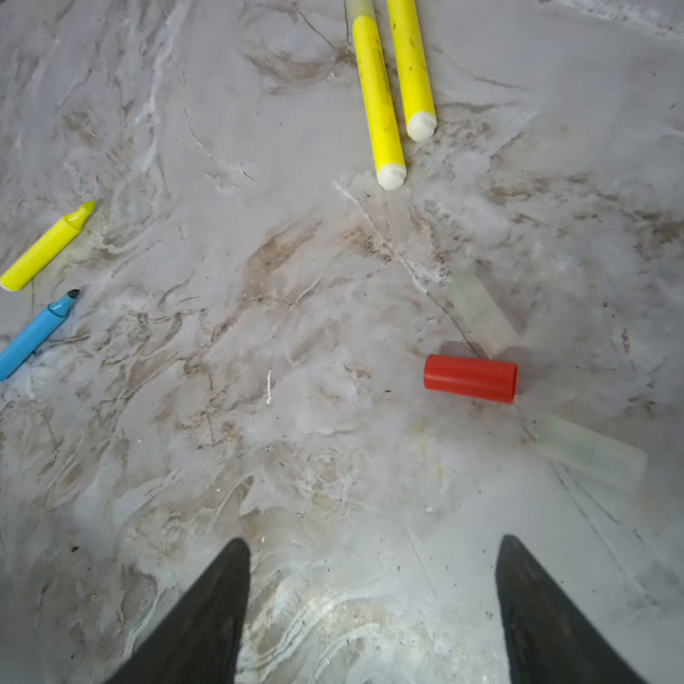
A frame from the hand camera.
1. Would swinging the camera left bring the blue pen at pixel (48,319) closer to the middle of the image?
yes
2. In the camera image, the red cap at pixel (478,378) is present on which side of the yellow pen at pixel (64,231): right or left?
right
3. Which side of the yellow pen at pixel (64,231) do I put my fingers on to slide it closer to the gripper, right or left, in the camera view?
left
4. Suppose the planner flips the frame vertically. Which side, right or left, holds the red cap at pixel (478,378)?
right
